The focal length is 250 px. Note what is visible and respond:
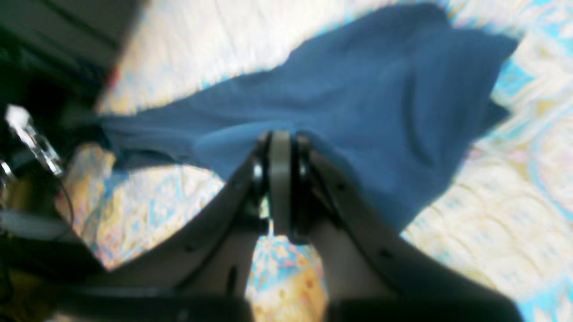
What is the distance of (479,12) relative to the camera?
21.7cm

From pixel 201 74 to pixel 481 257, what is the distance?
484 mm

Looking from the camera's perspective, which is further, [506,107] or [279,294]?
[279,294]

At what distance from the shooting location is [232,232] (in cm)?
6.8

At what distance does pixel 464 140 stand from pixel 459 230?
6.8 centimetres

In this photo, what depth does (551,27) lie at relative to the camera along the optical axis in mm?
184

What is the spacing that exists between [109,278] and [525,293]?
222 millimetres

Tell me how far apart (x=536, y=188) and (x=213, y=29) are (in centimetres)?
54.1

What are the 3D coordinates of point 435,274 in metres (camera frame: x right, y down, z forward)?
(0.031, 0.023, 0.051)

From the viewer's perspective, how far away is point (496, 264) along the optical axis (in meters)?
0.164

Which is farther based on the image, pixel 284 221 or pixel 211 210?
pixel 284 221

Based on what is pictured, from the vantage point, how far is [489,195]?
177 millimetres

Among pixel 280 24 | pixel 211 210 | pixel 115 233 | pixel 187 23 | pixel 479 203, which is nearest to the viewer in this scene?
pixel 211 210

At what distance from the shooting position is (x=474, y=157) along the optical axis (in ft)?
0.617

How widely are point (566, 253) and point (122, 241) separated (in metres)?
0.570

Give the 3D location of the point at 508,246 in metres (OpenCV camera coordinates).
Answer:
(0.149, 0.057, 0.163)

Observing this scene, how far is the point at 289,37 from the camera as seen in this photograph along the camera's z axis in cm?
35.4

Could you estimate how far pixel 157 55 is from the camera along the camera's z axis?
0.624m

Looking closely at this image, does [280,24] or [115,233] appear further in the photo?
[115,233]

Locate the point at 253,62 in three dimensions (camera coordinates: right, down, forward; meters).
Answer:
(-0.053, -0.155, 0.385)

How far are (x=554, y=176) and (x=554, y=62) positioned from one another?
0.087 metres

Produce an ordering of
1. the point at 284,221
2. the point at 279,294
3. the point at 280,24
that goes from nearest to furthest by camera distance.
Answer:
the point at 284,221 → the point at 279,294 → the point at 280,24

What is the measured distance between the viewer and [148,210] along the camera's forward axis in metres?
0.431
